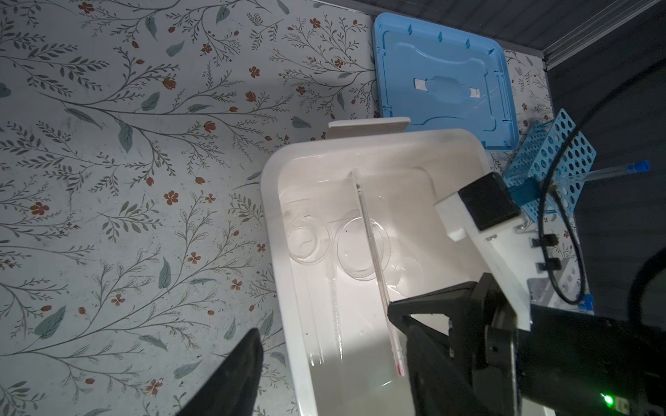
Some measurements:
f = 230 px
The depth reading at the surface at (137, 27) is 32.0 cm.
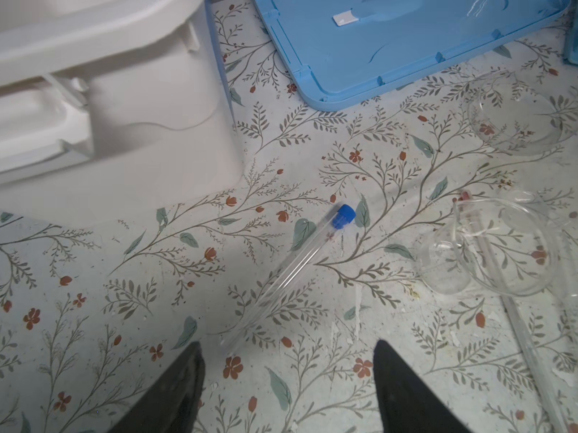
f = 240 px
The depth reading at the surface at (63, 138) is 11.1 cm.
